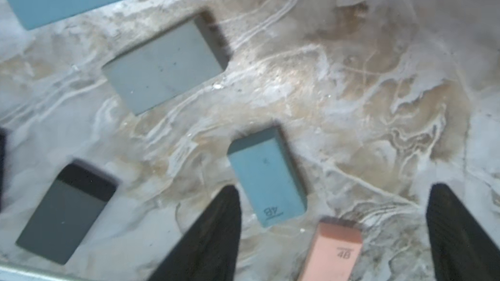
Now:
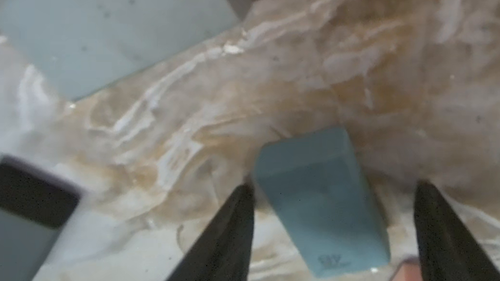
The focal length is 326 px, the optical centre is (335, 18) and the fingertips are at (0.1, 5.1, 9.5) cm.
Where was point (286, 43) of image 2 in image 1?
[245, 82]
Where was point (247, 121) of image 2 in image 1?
[223, 127]
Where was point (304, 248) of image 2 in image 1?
[256, 204]
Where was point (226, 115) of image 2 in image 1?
[212, 124]
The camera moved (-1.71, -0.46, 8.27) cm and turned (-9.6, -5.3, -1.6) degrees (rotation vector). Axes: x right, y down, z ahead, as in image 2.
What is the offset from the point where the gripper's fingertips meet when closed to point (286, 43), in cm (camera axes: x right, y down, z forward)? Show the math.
In image 1: (245, 82)
Lens distortion: small, but non-square pixels can throw off triangulation
Depth ≈ 7.5 cm
Right of the camera = (x - centre x) × depth / focal length = (286 - 335) × 7.5 / 326 = -1.1 cm
Down from the camera = (y - centre y) × depth / focal length = (43 - 18) × 7.5 / 326 = 0.6 cm
Offset = (right, down, depth) - fingertips = (-1.1, 0.6, 7.5) - (0.1, 5.1, 9.5) = (-1.2, -4.5, -2.0) cm
If I closed now, would that point be between the fingertips? no
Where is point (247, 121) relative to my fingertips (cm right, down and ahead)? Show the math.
In image 1: (223, 127)
Lens distortion: small, but non-square pixels can throw off triangulation
Depth ≈ 8.5 cm
Right of the camera ≈ -2.3 cm
Down from the camera ≈ 2.5 cm
Offset = (right, down, depth) - fingertips = (-2.3, 2.5, 8.5) - (0.1, 5.1, 9.5) = (-2.4, -2.6, -1.0) cm
If I closed now, would that point be between the fingertips? no
